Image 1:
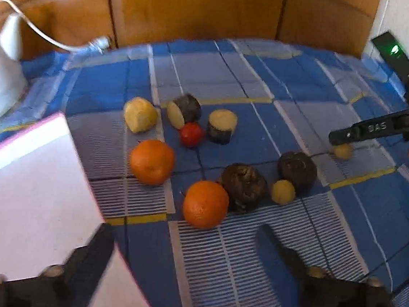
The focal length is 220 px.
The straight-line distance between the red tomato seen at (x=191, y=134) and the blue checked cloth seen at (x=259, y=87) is 6.7 inches.
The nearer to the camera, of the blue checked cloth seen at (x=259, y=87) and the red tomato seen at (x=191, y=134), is the red tomato.
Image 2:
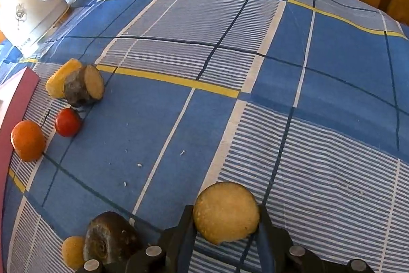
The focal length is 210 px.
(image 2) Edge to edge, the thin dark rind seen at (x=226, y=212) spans 1.4 inches.
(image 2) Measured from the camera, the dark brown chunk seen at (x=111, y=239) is 4.0 inches away.
